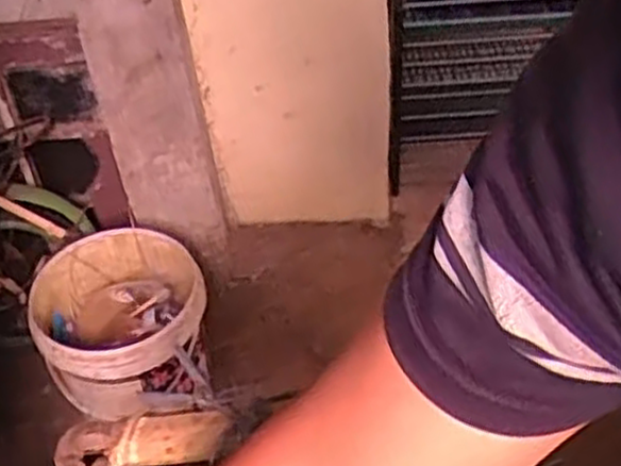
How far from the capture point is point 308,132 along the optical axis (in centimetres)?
191.6

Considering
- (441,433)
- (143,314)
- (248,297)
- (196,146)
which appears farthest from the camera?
(248,297)

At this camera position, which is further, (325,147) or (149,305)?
(325,147)

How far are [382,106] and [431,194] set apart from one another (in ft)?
0.957

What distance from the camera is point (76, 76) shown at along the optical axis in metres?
1.595

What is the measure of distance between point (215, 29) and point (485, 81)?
0.779 m

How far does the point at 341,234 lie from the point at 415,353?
5.583ft

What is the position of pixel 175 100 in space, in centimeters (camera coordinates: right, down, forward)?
(-25.8, -25.4, 158.9)

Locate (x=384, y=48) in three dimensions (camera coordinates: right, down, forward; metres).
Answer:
(0.168, -0.419, 1.884)

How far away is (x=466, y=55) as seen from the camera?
2.045 metres

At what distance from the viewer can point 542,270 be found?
278 mm

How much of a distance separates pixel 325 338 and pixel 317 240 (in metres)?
0.281

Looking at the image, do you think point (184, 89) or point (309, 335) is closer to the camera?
point (184, 89)

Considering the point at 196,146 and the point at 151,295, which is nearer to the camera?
the point at 151,295

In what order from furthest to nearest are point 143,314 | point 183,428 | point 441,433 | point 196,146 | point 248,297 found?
point 248,297
point 196,146
point 143,314
point 183,428
point 441,433

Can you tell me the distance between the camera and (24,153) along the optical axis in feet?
5.236

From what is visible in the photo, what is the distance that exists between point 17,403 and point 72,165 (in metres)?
0.535

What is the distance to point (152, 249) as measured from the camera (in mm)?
1599

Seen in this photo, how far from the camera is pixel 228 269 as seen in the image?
190.5 centimetres

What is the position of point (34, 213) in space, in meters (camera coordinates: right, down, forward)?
(-0.552, -0.039, 1.652)

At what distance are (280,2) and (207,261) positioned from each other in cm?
58.5

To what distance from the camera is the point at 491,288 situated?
290 mm

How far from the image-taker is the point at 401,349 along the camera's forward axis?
335 mm
